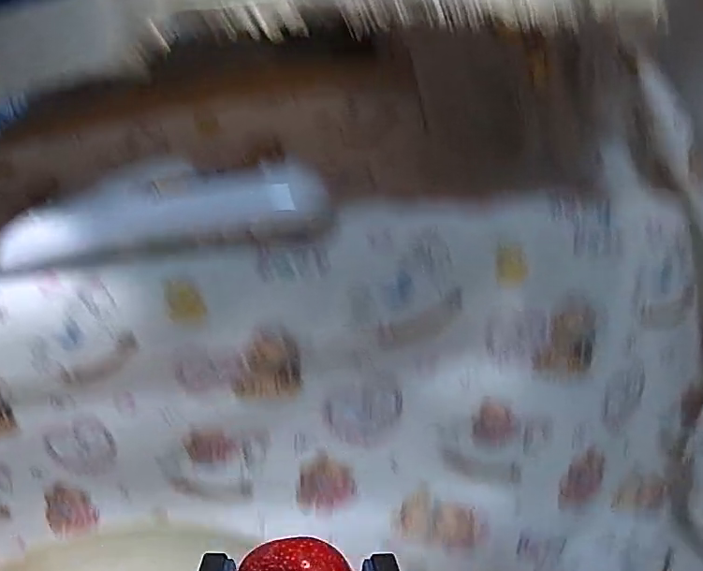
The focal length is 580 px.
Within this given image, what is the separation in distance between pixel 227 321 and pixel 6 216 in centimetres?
18.4

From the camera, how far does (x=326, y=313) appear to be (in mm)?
227

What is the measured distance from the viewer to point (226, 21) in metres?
0.146

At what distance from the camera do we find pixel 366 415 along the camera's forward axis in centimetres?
25.3

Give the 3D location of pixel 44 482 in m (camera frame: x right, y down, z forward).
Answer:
(-0.150, 0.091, 0.240)

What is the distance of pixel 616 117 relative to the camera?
0.918 feet

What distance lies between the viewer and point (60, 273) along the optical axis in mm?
208

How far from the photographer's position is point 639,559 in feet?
0.842

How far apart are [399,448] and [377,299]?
0.078 metres

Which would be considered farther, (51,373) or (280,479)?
(280,479)

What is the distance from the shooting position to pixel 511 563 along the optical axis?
10.05 inches

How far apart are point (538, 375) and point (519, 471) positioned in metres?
0.049

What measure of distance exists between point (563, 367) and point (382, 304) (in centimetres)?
8.9

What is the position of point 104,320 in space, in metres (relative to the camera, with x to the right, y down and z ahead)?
(-0.096, 0.011, 0.211)

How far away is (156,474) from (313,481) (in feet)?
0.246

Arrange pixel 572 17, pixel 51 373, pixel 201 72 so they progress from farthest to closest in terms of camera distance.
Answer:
pixel 201 72, pixel 51 373, pixel 572 17

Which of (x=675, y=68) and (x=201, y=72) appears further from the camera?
(x=201, y=72)

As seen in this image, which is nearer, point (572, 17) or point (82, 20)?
point (572, 17)

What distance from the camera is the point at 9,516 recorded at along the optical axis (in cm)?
24.3

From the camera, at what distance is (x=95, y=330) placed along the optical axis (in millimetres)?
211

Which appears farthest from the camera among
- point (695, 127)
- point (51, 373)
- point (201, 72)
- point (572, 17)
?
point (201, 72)

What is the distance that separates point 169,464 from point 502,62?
0.233 metres

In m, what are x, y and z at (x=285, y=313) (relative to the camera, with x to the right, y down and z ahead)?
(-0.026, 0.011, 0.224)
